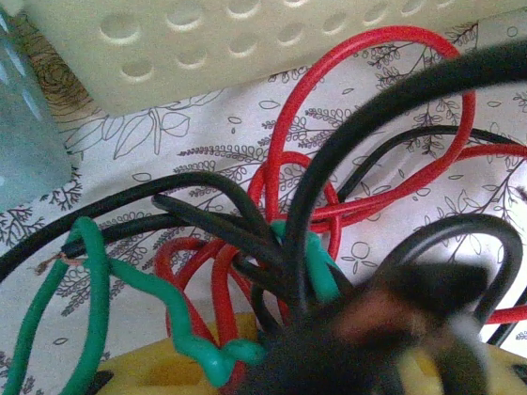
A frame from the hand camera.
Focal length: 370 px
How far are the gripper fingertips from the pale blue perforated plastic basket at (x=34, y=162) (cm)? Round it.
Answer:
8
